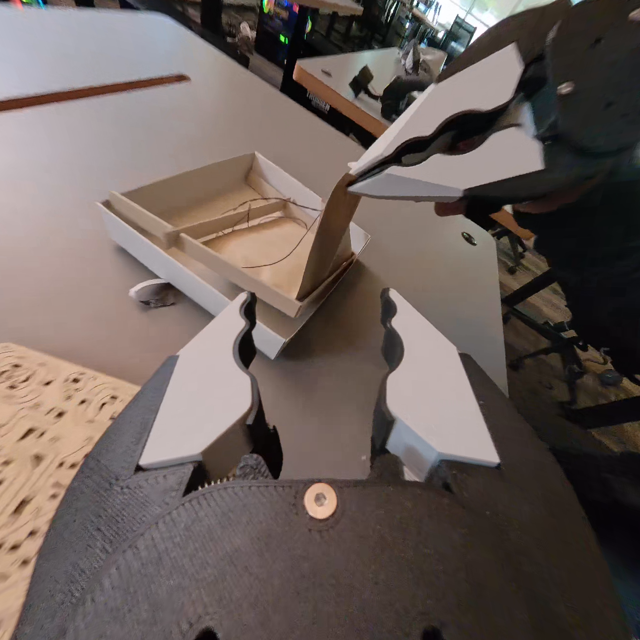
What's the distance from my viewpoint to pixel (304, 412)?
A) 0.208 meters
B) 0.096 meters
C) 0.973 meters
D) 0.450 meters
A)
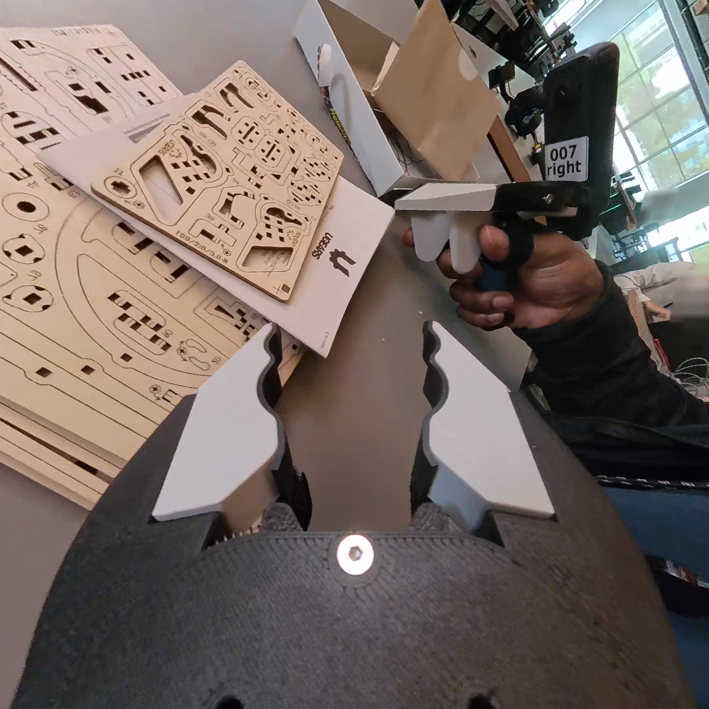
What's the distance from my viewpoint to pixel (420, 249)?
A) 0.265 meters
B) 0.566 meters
A)
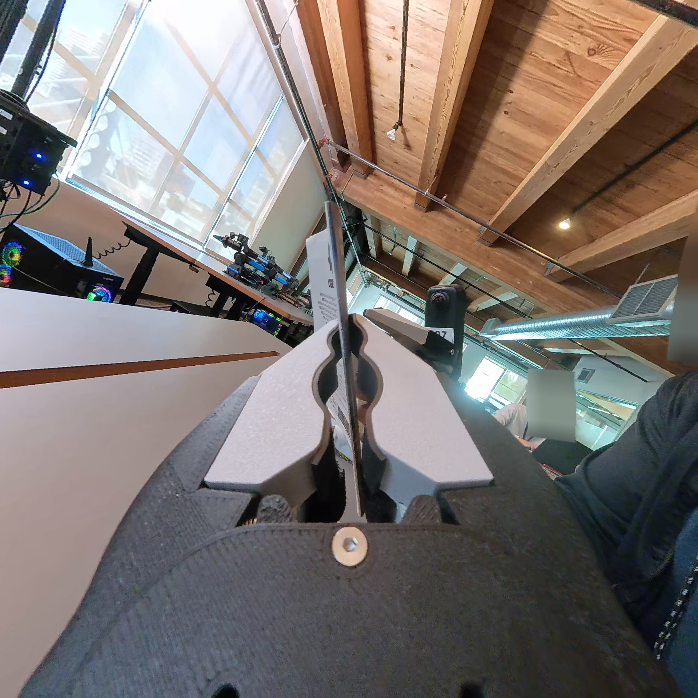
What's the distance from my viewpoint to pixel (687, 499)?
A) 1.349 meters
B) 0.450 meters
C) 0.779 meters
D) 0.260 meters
D)
